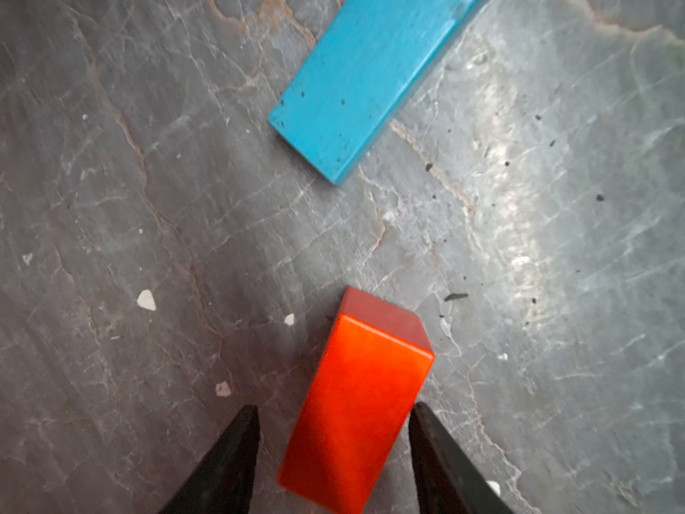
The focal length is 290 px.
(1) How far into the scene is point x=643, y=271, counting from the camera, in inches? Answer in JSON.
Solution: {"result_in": 3.9}
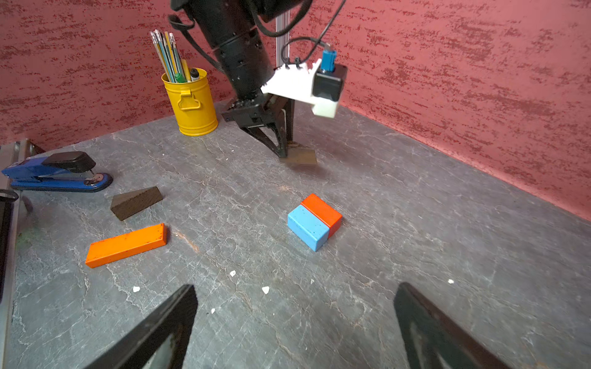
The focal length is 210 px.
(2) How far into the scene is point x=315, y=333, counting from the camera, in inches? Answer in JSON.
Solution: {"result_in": 9.0}
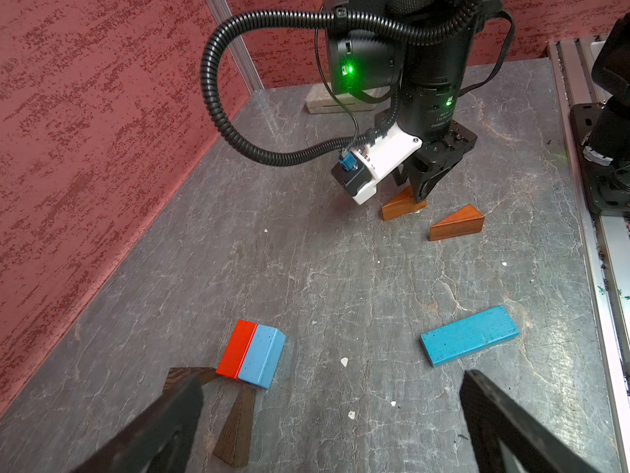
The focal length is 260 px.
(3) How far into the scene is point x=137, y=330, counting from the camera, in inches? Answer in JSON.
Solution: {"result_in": 16.7}
